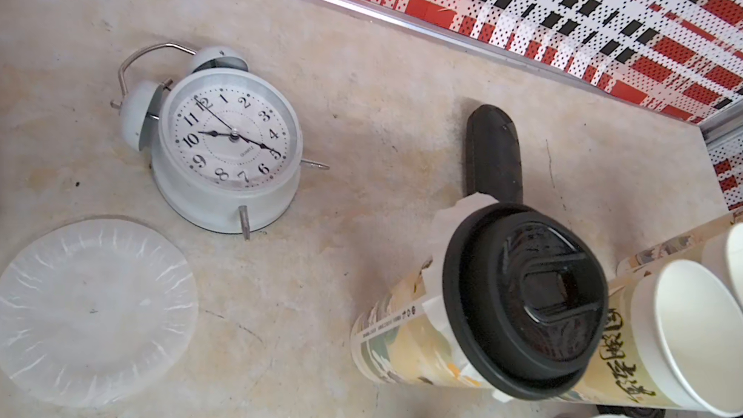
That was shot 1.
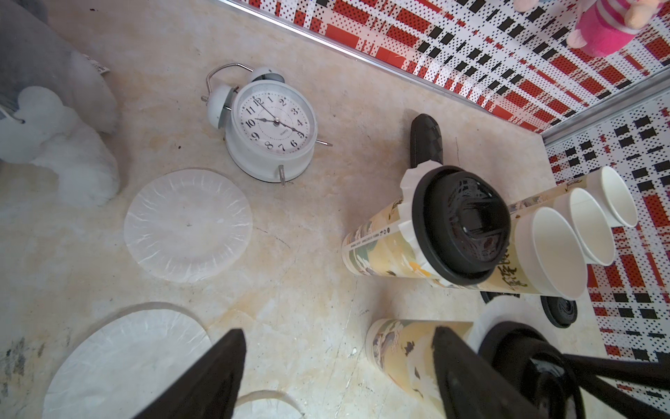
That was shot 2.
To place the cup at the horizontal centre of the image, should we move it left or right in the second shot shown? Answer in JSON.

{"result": "left"}

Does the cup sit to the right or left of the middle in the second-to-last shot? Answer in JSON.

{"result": "right"}

